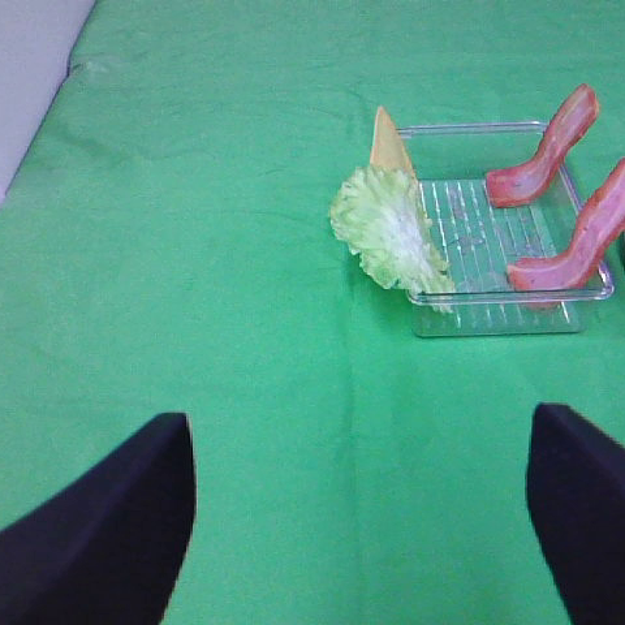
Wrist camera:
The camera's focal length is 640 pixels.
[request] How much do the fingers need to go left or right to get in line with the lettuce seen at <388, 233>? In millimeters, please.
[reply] Approximately 26 mm to the right.
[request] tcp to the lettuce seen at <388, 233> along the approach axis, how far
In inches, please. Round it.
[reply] 12 in or so.
